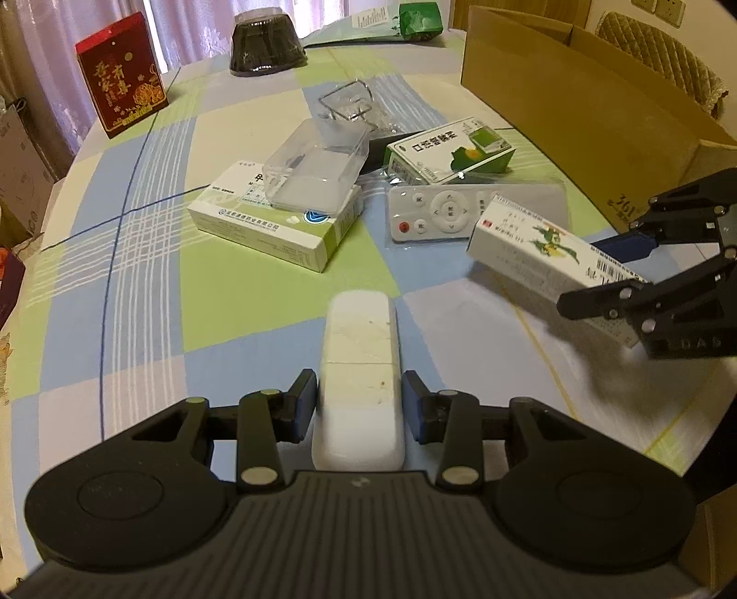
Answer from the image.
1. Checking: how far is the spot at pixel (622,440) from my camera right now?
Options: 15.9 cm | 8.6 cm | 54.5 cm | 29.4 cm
15.9 cm
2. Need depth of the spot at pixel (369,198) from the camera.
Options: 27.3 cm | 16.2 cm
27.3 cm
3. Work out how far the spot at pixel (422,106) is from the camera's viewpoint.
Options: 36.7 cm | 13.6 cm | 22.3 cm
36.7 cm
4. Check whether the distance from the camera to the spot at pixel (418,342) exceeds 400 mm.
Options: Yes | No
No
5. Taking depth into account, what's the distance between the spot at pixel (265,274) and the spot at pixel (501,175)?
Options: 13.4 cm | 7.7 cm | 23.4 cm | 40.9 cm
23.4 cm
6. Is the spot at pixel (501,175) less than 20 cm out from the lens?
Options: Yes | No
No
